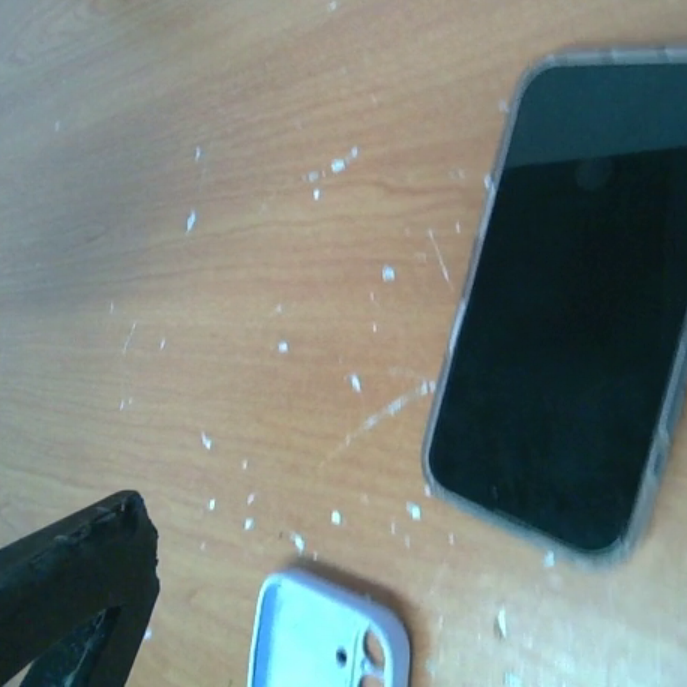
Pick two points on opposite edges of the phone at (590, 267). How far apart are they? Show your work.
Actual size ~ 14.9 cm
Endpoints: (521, 533), (648, 50)
Apparent size = sqrt((648 - 521)**2 + (533 - 50)**2) = 499 px
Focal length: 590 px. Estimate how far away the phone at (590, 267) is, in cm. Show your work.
Distance = focal length * actual size / apparent size = 590 * 14.9 / 499 = 17.6 cm
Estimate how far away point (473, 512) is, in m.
0.188
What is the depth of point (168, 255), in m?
0.333
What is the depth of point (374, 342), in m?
0.236
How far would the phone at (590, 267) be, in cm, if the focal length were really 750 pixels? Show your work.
Distance = focal length * actual size / apparent size = 750 * 14.9 / 499 = 22.4 cm
